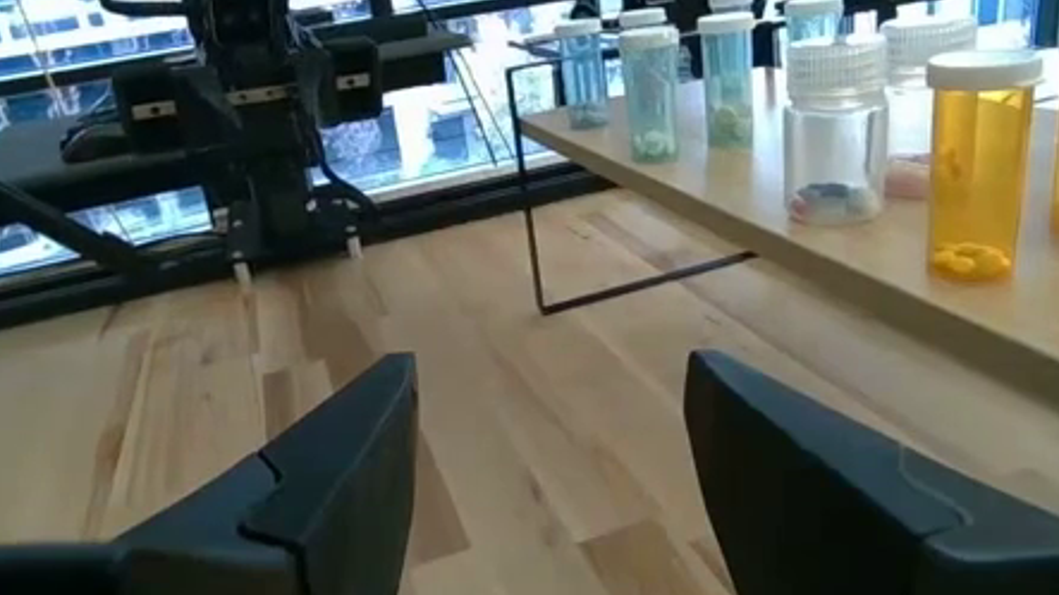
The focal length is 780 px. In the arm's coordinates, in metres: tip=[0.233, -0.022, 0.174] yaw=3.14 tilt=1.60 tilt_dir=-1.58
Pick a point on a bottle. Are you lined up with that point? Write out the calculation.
Bottle: pixel (983, 82)
Where the gripper would land if lowered vertically: below the picture
Error right in the picture ≈ 0.120 m
Error up in the picture ≈ 0.107 m
Picture right, in the arm's axes = (cos(yaw), sin(yaw)) = (cos(3.14), sin(3.14)) = (-1.000, 0.002)
Picture up, in the arm's axes = (-sin(yaw), cos(yaw)) = (-0.002, -1.000)
Move = error right × picture right + error up × picture up = 0.120 × (-1.000, 0.002) + 0.107 × (-0.002, -1.000) = (-0.120, -0.107) m
Target = tip + move = (0.233, -0.022) + (-0.120, -0.107) = (0.113, -0.129) m
Distance to move = √((-0.120)² + (-0.107)²) = 0.161 m
Lined up (within 0.02 m)? 0.161 ≥ 0.02, so no
